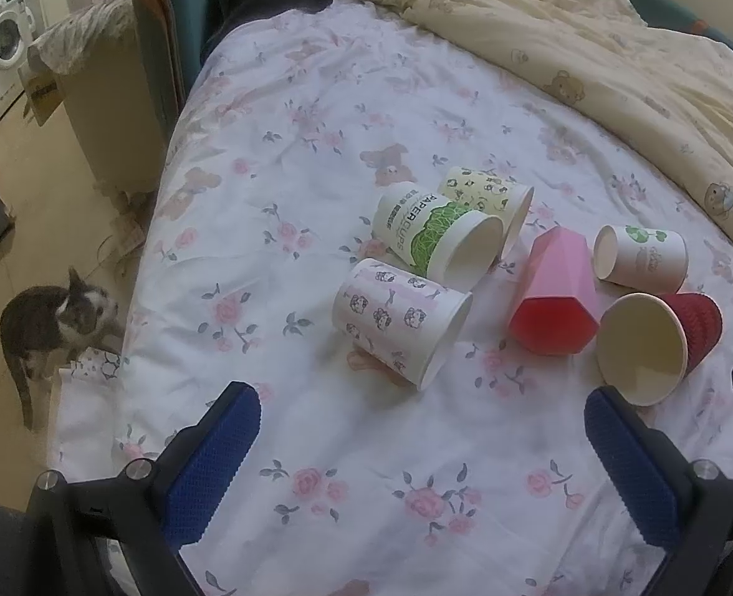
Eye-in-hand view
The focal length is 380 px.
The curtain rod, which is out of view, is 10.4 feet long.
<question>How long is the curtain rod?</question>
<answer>10.4 feet</answer>
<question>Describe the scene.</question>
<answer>Several paper cups, one of them pink and faceted, lie on their sides on a white sheet with pink flowers, between two dark gripper fingers with blue pads. A cream blanket with bears is bunched at the upper right. On the left, a grey and white cat is on the floor beside the bed.</answer>
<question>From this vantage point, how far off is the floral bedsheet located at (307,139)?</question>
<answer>37.7 cm</answer>
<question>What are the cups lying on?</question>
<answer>A floral bedsheet</answer>
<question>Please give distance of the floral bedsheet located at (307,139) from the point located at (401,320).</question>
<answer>25.3 cm</answer>
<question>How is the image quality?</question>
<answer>The image is a little soft and grainy, but the objects are still easy to make out.</answer>
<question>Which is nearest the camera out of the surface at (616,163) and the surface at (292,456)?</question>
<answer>the surface at (292,456)</answer>
